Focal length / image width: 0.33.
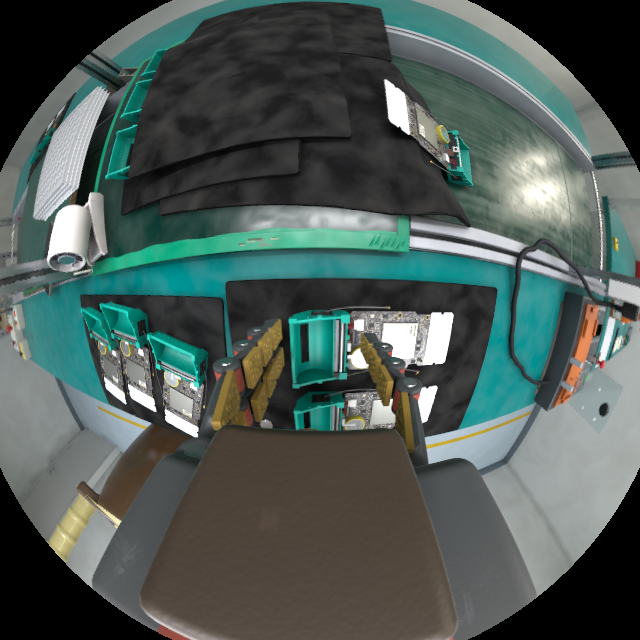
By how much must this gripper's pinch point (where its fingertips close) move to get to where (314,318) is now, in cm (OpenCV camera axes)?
(-0.6, -2.7, 1.5)

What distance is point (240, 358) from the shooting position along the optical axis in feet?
0.36

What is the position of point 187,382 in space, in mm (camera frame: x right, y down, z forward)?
(-172, 81, 231)

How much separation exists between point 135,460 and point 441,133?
25.55 inches

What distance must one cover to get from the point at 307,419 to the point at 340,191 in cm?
25.6

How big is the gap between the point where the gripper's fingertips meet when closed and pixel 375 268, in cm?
10.1

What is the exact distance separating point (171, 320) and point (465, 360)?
0.37m

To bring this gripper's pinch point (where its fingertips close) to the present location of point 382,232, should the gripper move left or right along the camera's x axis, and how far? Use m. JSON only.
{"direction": "right", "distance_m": 0.056}

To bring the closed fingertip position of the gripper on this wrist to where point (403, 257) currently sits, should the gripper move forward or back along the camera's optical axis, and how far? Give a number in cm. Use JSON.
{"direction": "forward", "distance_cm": 3.3}

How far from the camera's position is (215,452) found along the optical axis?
0.079ft

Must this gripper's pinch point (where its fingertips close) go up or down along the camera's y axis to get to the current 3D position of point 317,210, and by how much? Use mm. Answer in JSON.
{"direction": "up", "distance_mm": 123}

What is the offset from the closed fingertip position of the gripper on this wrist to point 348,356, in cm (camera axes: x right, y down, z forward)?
(2.8, 1.2, 4.6)

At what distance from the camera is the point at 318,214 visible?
0.566ft

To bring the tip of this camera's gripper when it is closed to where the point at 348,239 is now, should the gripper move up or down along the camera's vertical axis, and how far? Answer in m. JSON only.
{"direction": "up", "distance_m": 0.097}

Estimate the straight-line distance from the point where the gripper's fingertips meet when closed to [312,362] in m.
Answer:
0.06

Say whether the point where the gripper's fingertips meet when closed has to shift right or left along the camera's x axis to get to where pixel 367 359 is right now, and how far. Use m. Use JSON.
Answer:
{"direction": "right", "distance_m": 0.036}

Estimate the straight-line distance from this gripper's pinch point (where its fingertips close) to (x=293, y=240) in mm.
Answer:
100

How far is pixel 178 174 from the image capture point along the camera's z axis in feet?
0.48

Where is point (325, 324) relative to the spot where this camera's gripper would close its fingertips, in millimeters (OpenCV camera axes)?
(4, -21, 38)

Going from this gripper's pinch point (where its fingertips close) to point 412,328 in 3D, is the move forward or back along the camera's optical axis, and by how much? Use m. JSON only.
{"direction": "forward", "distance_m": 0.042}
